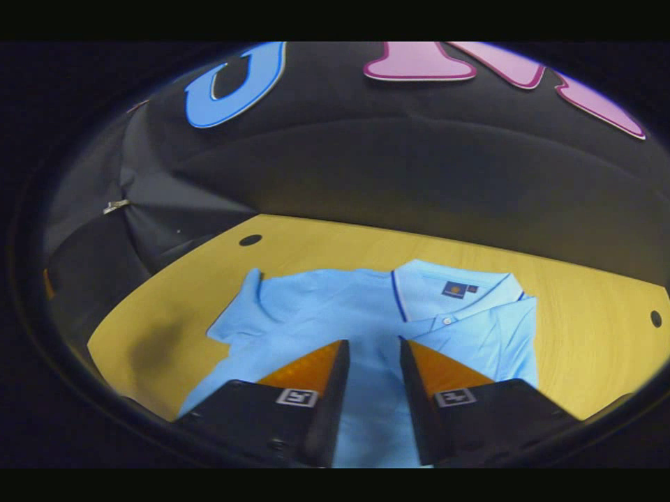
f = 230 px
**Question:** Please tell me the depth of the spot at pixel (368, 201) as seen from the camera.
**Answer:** 400 mm

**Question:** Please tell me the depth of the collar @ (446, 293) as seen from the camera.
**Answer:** 251 mm

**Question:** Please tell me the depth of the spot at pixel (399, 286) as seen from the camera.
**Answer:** 269 mm

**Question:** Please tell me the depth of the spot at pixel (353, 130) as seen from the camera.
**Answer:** 285 mm

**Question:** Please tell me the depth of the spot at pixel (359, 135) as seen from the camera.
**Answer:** 289 mm

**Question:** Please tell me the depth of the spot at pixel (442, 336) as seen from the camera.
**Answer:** 203 mm

